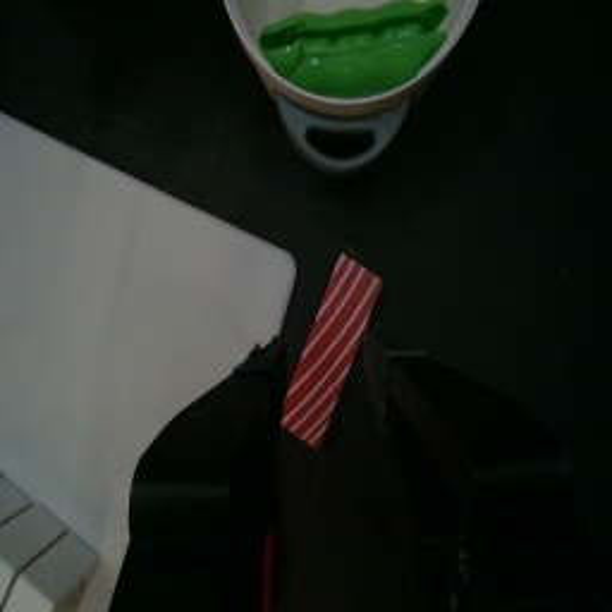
**Question:** How much more distant than pixel (228, 474) is the white cutting board at (108, 276)? Use a full sentence.
**Answer:** The camera's distance to the white cutting board at (108, 276) is greater than its distance to pixel (228, 474) by 14.6 centimeters.

**Question:** How far does the camera sit from the red-and-white striped strip at (331, 352)? Use a full sentence.
**Answer:** The camera is separated from the red-and-white striped strip at (331, 352) by 20.0 centimeters.

**Question:** If you measured straight from the red-and-white striped strip at (331, 352) to the white cutting board at (108, 276) with a ruler, what would you get? Use a full sentence.
**Answer:** The segment joining the red-and-white striped strip at (331, 352) and the white cutting board at (108, 276) has a length of 13.3 centimeters.

**Question:** Tell me the distance from the camera to pixel (539, 56). Use a full sentence.
**Answer:** The depth of pixel (539, 56) is 19.7 centimeters.

**Question:** How far apart are pixel (37, 316) and pixel (34, 96) in real space, point to point? Use a full sentence.
**Answer:** Taking depth into account, pixel (37, 316) and pixel (34, 96) are 10.1 centimeters apart.

**Question:** What's the distance to pixel (37, 316) from the camera position? Use a full sentence.
**Answer:** From the viewpoint of this photo, pixel (37, 316) is 22.2 centimeters away.

